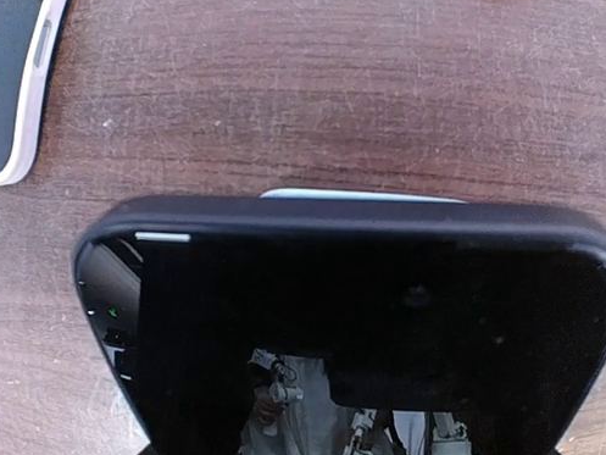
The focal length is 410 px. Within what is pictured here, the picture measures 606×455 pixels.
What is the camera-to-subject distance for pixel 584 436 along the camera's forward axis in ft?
0.351

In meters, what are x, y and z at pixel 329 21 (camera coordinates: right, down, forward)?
(0.008, -0.066, 0.121)

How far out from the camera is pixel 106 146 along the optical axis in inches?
5.15

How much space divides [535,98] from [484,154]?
0.027 metres

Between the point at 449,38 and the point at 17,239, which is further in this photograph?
the point at 17,239

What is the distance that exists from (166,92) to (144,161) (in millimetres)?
24

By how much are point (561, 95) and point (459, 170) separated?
4.5 centimetres

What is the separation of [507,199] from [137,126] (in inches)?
4.76

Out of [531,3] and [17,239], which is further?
[17,239]

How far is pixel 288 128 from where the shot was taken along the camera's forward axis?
0.401 feet

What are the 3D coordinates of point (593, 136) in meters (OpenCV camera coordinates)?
(0.094, -0.030, 0.109)

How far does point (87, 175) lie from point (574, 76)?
0.558 ft

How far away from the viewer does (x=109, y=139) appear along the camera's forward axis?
0.429 feet

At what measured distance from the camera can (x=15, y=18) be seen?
12.6cm

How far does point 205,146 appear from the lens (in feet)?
0.413

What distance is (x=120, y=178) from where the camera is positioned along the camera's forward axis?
0.130 metres

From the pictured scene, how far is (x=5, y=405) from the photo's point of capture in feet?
0.452

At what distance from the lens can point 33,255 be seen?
0.135 meters

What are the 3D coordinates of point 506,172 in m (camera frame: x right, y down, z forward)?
(0.061, -0.016, 0.113)

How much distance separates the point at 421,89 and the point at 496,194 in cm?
3.9
